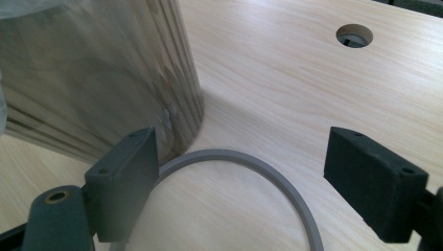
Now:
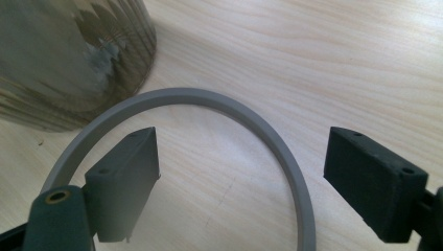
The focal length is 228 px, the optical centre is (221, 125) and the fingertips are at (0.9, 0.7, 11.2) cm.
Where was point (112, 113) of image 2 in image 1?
[172, 164]
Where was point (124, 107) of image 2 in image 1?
[180, 158]
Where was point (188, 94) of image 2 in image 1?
[229, 154]
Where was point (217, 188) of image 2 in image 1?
[252, 231]
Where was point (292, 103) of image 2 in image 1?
[309, 167]
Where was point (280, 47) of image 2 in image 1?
[300, 120]
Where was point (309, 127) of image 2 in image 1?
[322, 187]
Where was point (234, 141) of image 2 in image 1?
[264, 194]
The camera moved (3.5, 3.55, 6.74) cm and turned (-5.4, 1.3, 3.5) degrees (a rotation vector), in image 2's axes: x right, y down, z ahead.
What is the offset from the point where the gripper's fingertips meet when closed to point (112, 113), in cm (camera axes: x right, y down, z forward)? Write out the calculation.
Match in image 1: (172, 164)
Lens distortion: small
Without the rotation = (172, 164) rotated by (5.4, -1.3, -3.5) degrees = (169, 145)
Shift in x = 169 − 112 = 57 px
Pixels from centre = 169 − 221 = -52 px
Depth = (focal length × move right − pixels from centre × move ahead) ÷ shift = (228 × 3.5 − (-52) × 6.74) ÷ 57 = (798 − (-350.48)) ÷ 57 = 1148.48 ÷ 57 = 20.1 cm
Right of the camera = (x − centre x) × depth ÷ focal length = (112 − 221) × 20.1 ÷ 228 = -9.6 cm
Down from the camera = (y − centre y) × depth ÷ focal length = (113 − 125) × 20.1 ÷ 228 = -1.1 cm
From the fingertips = (right, down, depth) − fingertips = (-9.6, -1.1, 20.1) − (0.9, 0.7, 11.2) = (-10.5, -1.8, 8.9) cm
Is that point where the fingertips would close? no
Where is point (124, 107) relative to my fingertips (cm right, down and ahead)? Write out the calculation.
Match in image 1: (180, 158)
Lens distortion: small
Without the rotation = (180, 158) rotated by (5.4, -1.3, -3.5) degrees = (176, 139)
Shift in x = 176 − 124 = 52 px
Pixels from centre = 176 − 221 = -45 px
Depth = (focal length × move right − pixels from centre × move ahead) ÷ shift = (228 × 3.5 − (-45) × 6.74) ÷ 52 = (798 − (-303.3)) ÷ 52 = 1101.3 ÷ 52 = 21.2 cm
Right of the camera = (x − centre x) × depth ÷ focal length = (124 − 221) × 21.2 ÷ 228 = -9.0 cm
Down from the camera = (y − centre y) × depth ÷ focal length = (107 − 125) × 21.2 ÷ 228 = -1.7 cm
From the fingertips = (right, down, depth) − fingertips = (-9.0, -1.7, 21.2) − (0.9, 0.7, 11.2) = (-9.9, -2.4, 10.0) cm
Is that point where the fingertips would close? no
